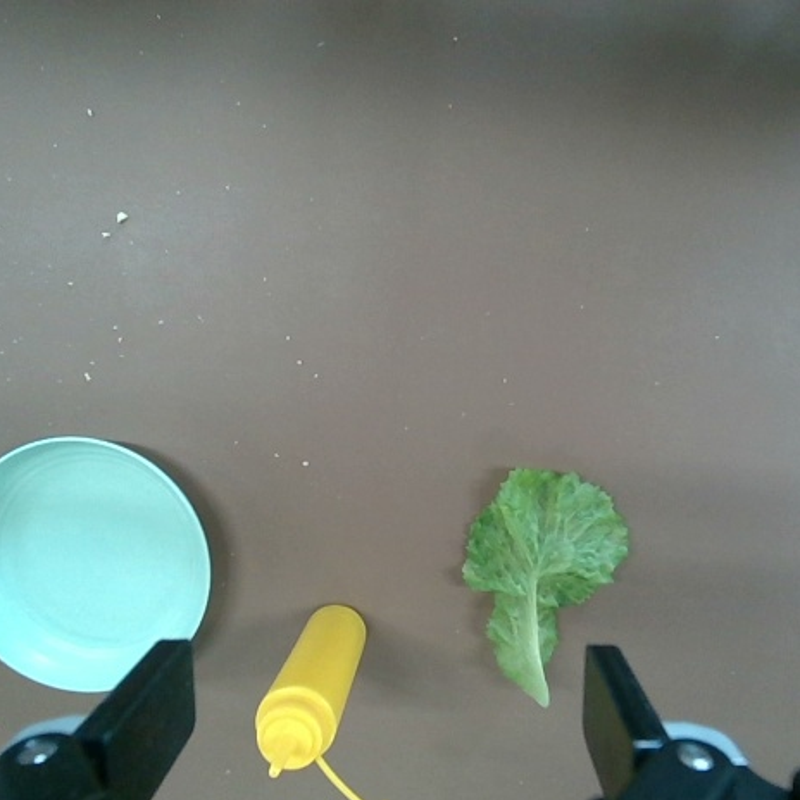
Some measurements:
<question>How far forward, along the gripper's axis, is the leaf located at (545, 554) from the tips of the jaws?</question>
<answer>32.1 centimetres</answer>
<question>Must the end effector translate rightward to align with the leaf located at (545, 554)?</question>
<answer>yes</answer>
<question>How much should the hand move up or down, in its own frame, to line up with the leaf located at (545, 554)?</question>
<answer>down: 8.0 centimetres</answer>
